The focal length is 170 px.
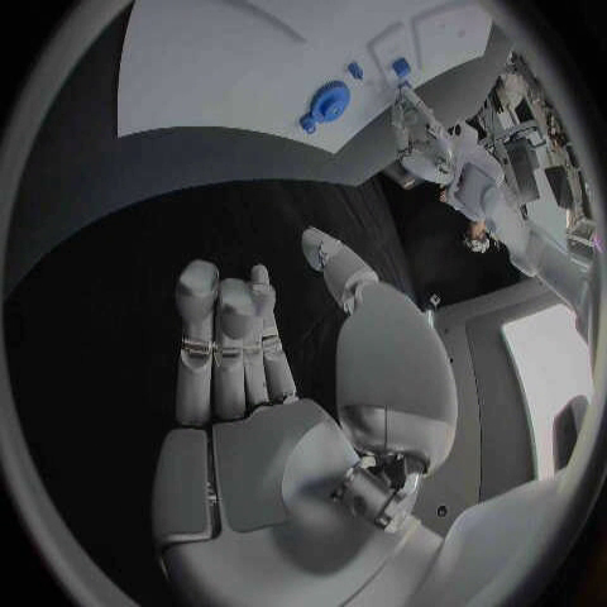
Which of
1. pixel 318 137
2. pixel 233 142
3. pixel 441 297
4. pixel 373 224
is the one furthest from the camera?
pixel 441 297

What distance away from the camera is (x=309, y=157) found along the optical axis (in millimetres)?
314

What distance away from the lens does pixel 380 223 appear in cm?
188.9

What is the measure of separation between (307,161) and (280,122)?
0.521 feet

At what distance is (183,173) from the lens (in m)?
0.173

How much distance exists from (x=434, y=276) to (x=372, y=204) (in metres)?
1.942

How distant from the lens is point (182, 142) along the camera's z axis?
131mm

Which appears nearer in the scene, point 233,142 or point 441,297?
point 233,142

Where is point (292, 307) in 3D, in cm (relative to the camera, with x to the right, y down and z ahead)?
(-2.2, 1.4, 72.1)

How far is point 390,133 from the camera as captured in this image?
333mm

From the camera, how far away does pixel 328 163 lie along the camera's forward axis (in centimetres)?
38.2

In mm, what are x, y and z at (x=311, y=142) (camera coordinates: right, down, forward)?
(25, -237, 261)

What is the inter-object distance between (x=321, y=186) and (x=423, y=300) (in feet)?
9.770

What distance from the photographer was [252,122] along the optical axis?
162mm

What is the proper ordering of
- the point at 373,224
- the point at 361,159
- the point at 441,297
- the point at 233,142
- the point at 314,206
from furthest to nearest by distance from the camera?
the point at 441,297, the point at 373,224, the point at 314,206, the point at 361,159, the point at 233,142

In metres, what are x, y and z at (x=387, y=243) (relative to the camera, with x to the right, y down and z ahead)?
(1.178, -0.638, 2.028)

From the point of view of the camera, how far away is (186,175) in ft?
0.585

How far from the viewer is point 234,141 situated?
178 mm

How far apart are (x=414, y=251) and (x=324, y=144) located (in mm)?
3100

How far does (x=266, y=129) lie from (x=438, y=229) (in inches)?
131.57

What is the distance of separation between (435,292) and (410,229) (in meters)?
1.136

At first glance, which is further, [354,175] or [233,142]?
[354,175]

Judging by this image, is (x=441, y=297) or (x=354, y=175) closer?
(x=354, y=175)
